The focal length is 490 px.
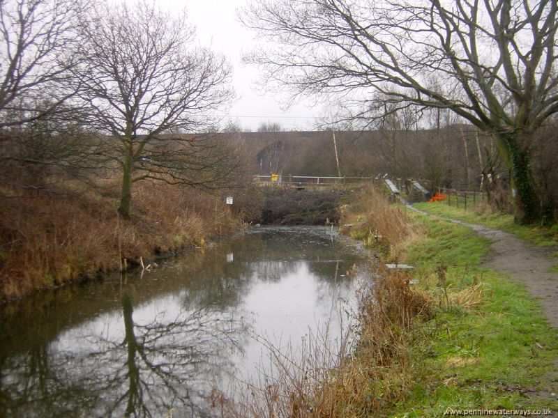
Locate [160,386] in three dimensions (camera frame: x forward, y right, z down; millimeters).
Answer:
(7621, -1849, 2788)

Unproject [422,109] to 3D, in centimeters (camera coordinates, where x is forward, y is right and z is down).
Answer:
(1393, 410, -286)

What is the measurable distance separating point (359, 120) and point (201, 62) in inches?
309

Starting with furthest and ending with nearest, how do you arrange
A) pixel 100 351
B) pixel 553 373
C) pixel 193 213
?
pixel 193 213 → pixel 100 351 → pixel 553 373

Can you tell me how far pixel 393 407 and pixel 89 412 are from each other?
4.22 metres

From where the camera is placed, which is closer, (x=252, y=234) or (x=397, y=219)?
(x=397, y=219)

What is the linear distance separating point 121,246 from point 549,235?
13275 mm

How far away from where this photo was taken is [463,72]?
12383 millimetres

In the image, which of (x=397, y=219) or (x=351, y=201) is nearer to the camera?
(x=397, y=219)

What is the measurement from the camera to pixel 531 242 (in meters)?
12.3

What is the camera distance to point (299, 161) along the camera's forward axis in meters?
51.1

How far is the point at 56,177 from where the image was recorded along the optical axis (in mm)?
15859

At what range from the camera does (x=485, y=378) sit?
5.18 m

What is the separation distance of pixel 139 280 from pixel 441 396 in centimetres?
1180

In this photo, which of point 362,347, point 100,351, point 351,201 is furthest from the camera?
point 351,201

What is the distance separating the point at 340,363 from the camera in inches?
226

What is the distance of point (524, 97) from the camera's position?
1319 centimetres

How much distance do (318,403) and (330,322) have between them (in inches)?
196

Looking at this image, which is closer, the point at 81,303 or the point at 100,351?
the point at 100,351

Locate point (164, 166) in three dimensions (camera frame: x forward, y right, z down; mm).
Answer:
(18906, -4425, -1665)

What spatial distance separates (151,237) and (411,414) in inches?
627

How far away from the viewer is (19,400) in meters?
7.20

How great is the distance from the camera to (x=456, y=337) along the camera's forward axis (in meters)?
6.72
